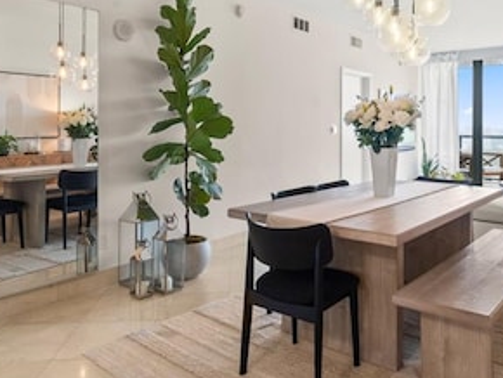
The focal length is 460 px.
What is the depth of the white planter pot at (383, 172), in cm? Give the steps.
Endpoints: (383, 147), (383, 197)
Actual size ≈ 33.0 cm
Size in pixels = 197 - 147 = 50 px
Depth = focal length * actual size / size in pixels = 460 * 33.0 / 50 = 303.6 cm
